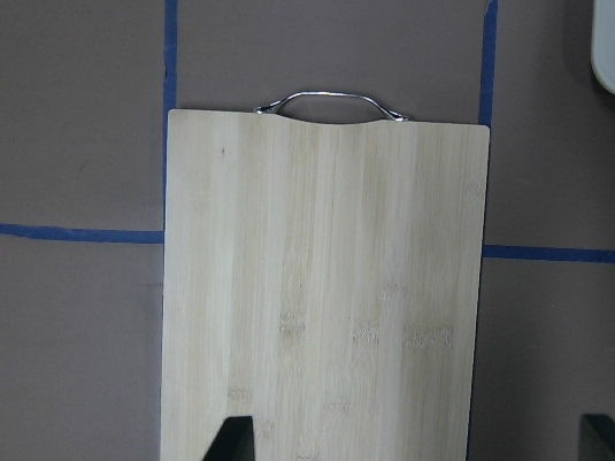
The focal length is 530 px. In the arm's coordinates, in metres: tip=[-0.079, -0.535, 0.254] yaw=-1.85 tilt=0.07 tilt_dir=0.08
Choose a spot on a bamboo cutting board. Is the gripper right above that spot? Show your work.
Bamboo cutting board: pixel (323, 241)
Spot straight below the gripper: (398, 298)
Offset right in the picture ≈ -0.055 m
Offset up in the picture ≈ 0.044 m
Picture right, in the arm's axes = (cos(yaw), sin(yaw)) = (cos(-1.85), sin(-1.85)) = (-0.276, -0.961)
Picture up, in the arm's axes = (-sin(yaw), cos(yaw)) = (0.961, -0.276)
Move = offset right * picture right + offset up * picture up = -0.055 * (-0.276, -0.961) + 0.044 * (0.961, -0.276) = (0.057, 0.041) m
Target = tip + move = (-0.079, -0.535) + (0.057, 0.041) = (-0.022, -0.494) m
Length of the move = sqrt(0.057^2 + 0.041^2) = 0.070 m
Lined up (within 0.02 m)? 0.070 >= 0.02, so no
